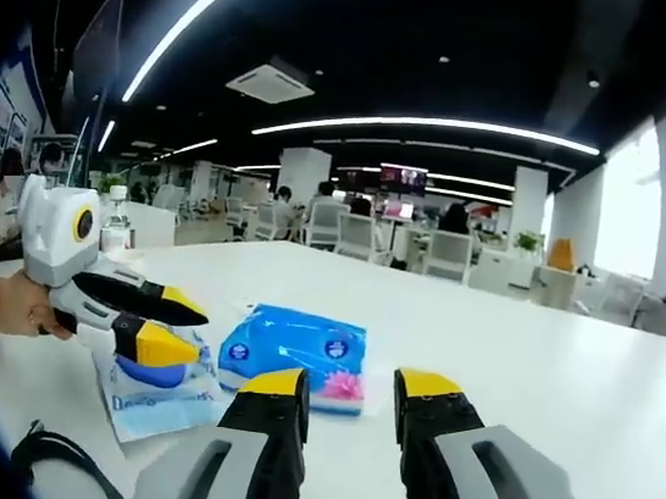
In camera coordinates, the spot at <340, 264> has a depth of 82.7 cm.
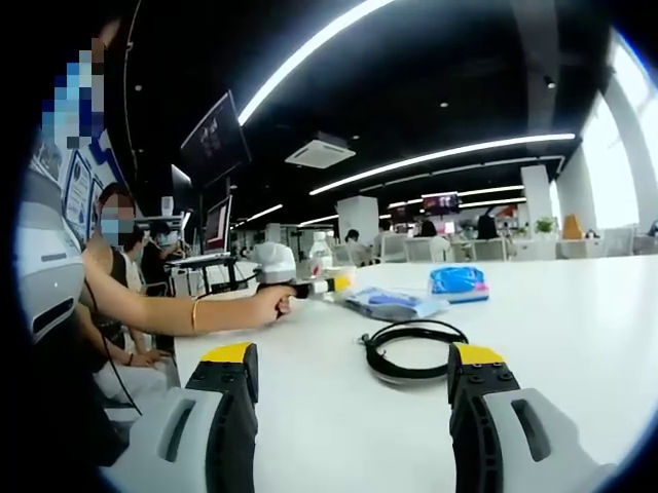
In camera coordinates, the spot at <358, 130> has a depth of 329.0 cm.
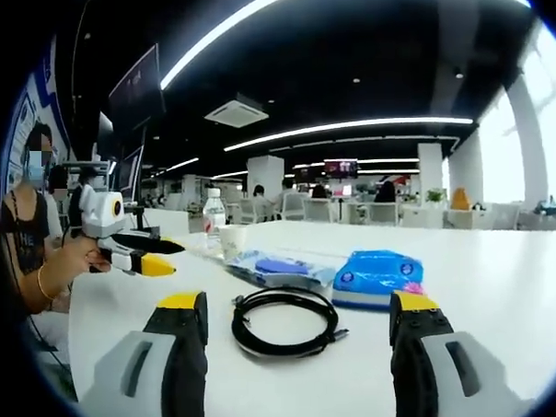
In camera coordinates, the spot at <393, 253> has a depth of 24.7 cm.
